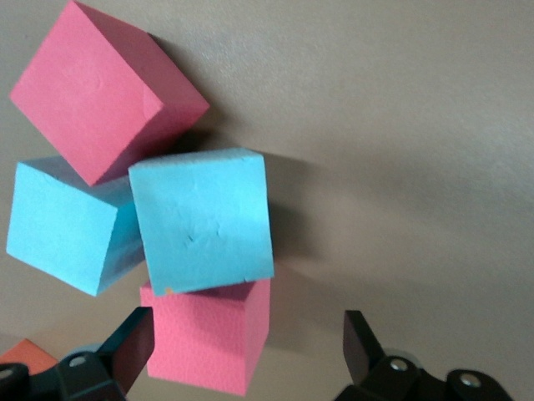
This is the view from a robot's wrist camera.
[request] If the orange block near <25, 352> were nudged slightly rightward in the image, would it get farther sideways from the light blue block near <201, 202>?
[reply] no
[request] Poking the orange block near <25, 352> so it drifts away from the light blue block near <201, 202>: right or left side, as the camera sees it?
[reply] right
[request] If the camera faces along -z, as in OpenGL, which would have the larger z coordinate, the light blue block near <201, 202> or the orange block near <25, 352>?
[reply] the light blue block
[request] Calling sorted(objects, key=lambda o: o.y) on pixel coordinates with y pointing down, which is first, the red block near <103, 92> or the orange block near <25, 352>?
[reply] the red block
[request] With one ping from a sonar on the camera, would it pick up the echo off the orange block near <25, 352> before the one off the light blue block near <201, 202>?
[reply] no
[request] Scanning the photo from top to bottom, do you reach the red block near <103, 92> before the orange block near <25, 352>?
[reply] yes
